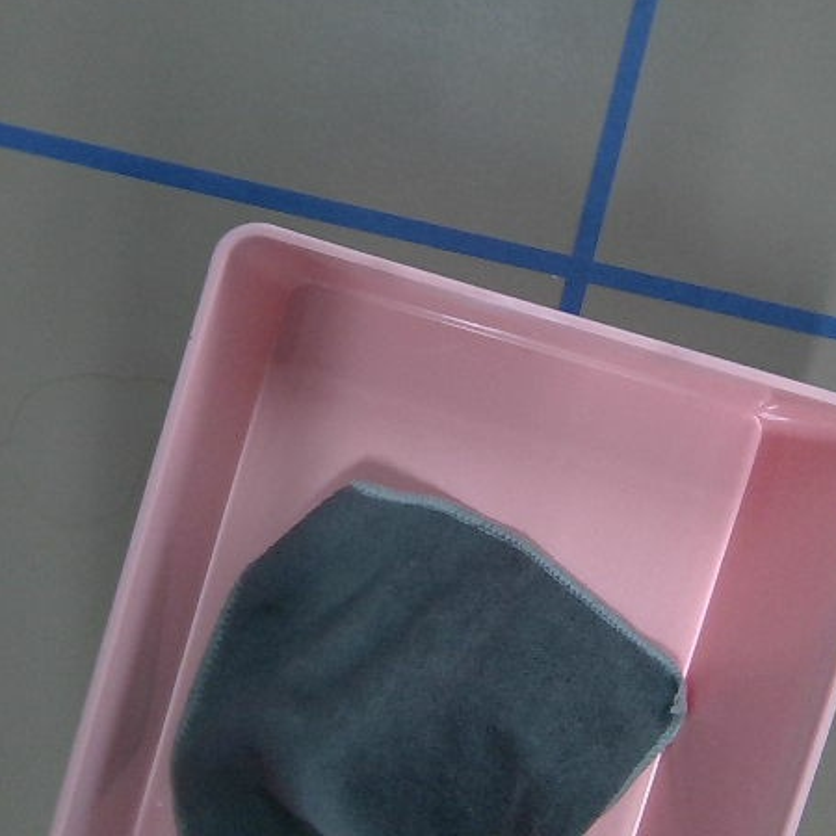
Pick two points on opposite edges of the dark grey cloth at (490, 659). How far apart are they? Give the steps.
Actual span ≈ 20.8 cm
Edges: (205, 659), (667, 659)
Span in the image = 667 − 205 = 462 px
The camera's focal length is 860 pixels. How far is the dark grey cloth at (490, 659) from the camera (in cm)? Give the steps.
Distance = focal length × actual span / span in the image = 860 × 20.8 / 462 = 38.7 cm
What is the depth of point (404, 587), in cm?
37.9
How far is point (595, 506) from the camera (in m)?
0.386
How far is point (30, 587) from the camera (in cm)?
38.5
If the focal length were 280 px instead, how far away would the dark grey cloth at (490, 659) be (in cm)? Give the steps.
Distance = focal length × actual span / span in the image = 280 × 20.8 / 462 = 12.6 cm
